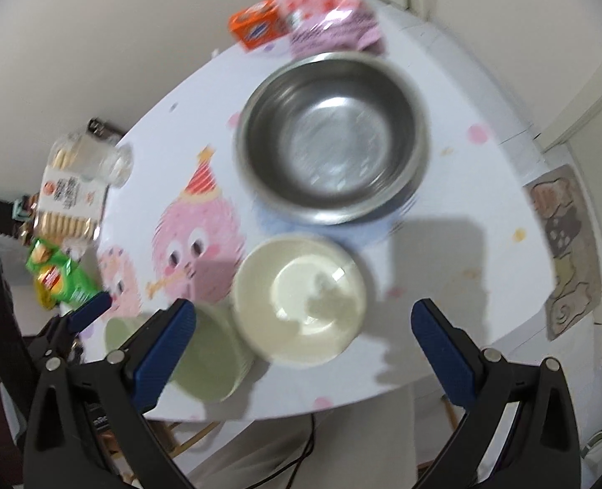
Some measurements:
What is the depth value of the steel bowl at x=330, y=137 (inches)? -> ~10.4 inches
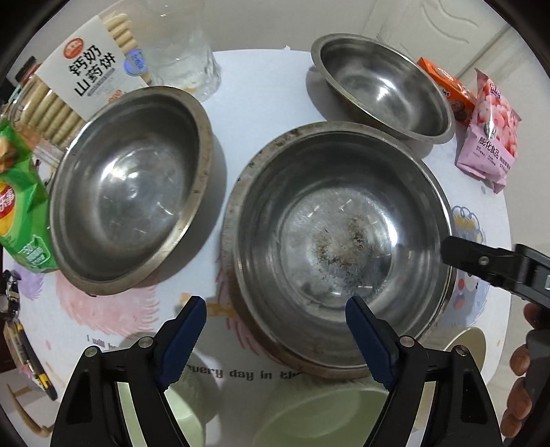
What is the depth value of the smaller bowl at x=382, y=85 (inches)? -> ~8.9 inches
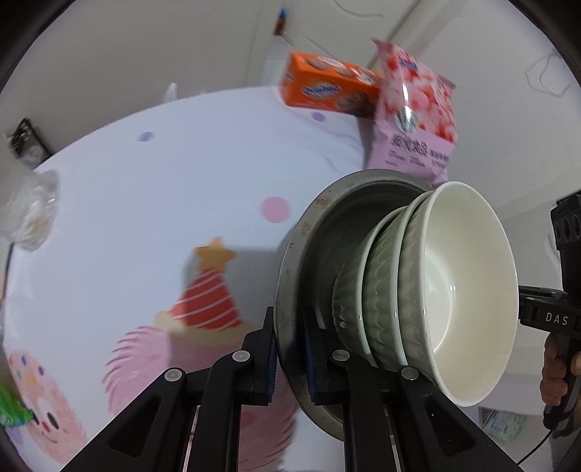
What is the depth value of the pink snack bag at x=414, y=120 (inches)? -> ~6.3 inches
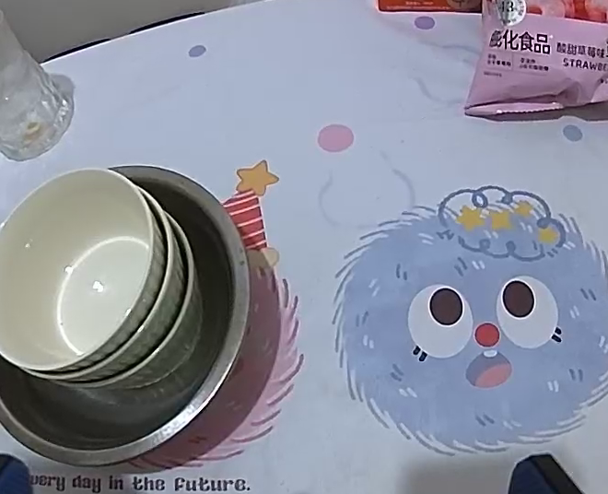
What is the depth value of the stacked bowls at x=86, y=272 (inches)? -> ~12.8 inches
